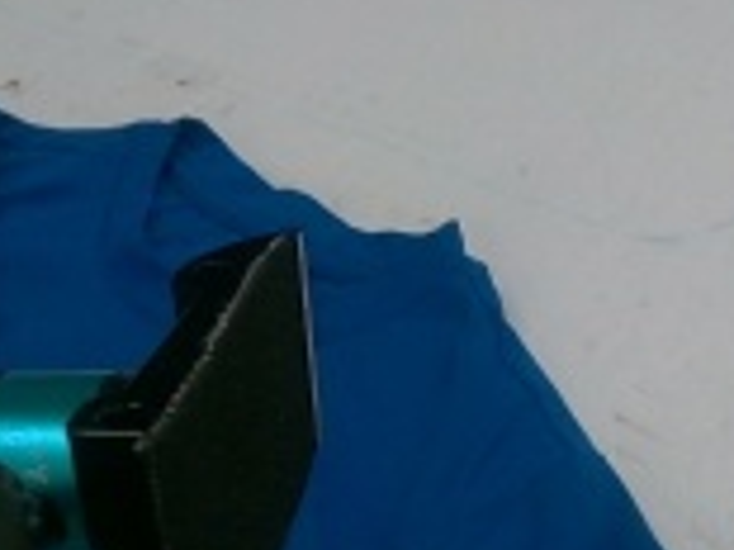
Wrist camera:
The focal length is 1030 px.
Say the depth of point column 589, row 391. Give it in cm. 26.7
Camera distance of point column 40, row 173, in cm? 38.7
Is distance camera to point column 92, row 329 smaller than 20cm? No
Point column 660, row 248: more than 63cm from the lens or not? No
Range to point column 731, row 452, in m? 0.243
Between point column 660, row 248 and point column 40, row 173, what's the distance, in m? 0.221
